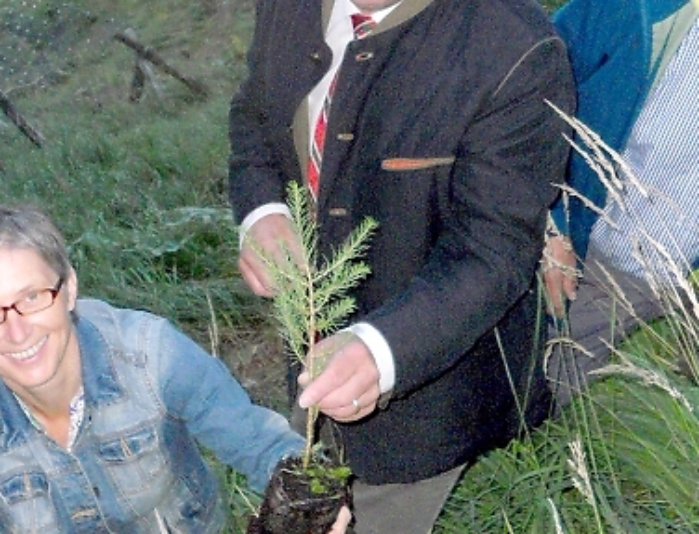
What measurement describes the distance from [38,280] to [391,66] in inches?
33.4

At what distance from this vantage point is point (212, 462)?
3.26m

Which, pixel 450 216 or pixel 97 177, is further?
pixel 97 177

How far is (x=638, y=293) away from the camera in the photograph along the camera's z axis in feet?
10.2

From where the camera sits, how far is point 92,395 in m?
2.33

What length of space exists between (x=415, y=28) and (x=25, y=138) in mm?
10558

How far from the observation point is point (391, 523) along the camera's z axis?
2.61 meters

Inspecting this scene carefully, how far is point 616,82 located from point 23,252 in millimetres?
1582

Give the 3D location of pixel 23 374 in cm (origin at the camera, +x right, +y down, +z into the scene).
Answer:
(-65, 22, 214)

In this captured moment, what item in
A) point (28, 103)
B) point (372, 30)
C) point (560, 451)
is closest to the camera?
point (372, 30)

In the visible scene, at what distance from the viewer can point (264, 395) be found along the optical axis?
4.48 metres

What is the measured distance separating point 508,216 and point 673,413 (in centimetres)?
82

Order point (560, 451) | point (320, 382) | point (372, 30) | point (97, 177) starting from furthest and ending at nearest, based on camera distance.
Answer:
point (97, 177), point (560, 451), point (372, 30), point (320, 382)

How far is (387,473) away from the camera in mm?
2559

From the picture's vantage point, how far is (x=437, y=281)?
2222 millimetres

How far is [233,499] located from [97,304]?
88cm

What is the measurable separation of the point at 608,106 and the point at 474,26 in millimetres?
766

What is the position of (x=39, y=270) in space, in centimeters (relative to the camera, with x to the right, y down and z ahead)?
(-62, 1, 214)

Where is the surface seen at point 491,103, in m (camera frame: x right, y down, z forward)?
(0.28, -0.33, 2.21)

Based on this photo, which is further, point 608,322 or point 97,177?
point 97,177

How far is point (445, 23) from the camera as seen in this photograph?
2.25 metres

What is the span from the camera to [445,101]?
7.28 ft

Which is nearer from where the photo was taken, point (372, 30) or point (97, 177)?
point (372, 30)
